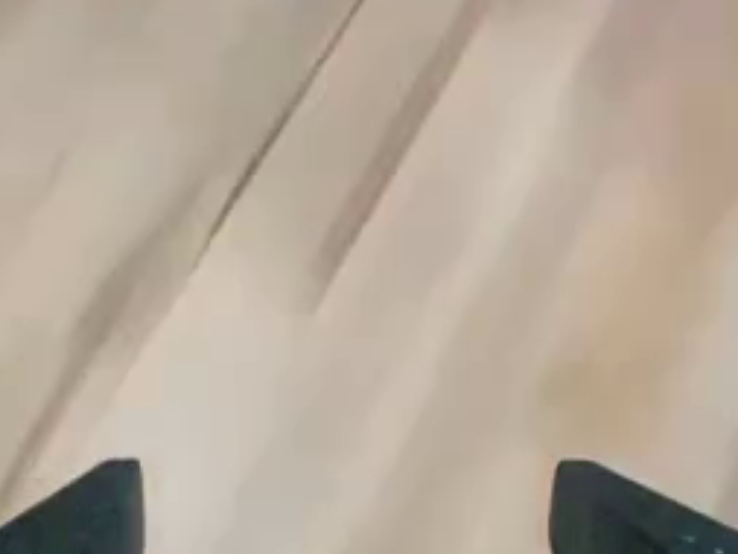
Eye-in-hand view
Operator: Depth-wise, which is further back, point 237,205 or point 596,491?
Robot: Point 237,205.
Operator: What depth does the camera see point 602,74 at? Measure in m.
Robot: 0.420 metres.
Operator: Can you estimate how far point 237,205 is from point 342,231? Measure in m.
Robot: 0.040 metres.
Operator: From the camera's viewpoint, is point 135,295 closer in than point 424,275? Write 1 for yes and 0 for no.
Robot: 1
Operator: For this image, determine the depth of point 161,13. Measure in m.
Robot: 0.336 metres.
